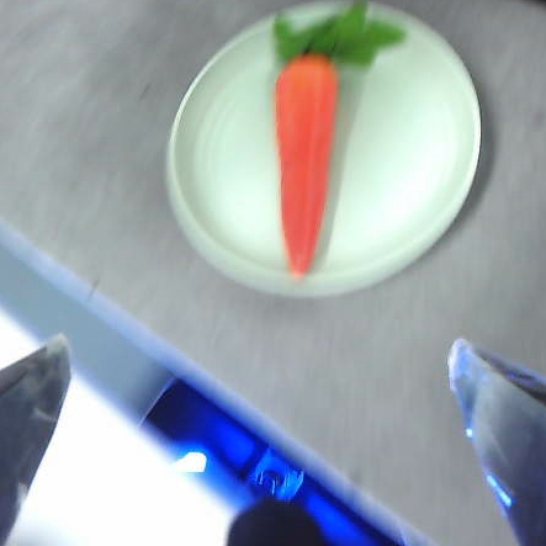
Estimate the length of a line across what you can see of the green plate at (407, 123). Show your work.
Physical size ≈ 20.7 cm
Opposite edges: (168, 171), (480, 132)
Apparent size = √((480 − 168)² + (171 − 132)²) = 314 px
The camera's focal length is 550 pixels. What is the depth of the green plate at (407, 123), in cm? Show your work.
Distance = focal length × physical size / apparent size = 550 × 20.7 / 314 = 36.3 cm
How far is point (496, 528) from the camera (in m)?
0.29
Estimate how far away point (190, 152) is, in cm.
40.6
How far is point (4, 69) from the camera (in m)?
0.47
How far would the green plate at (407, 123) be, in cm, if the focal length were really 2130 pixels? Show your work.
Distance = focal length × physical size / apparent size = 2130 × 20.7 / 314 = 140.4 cm
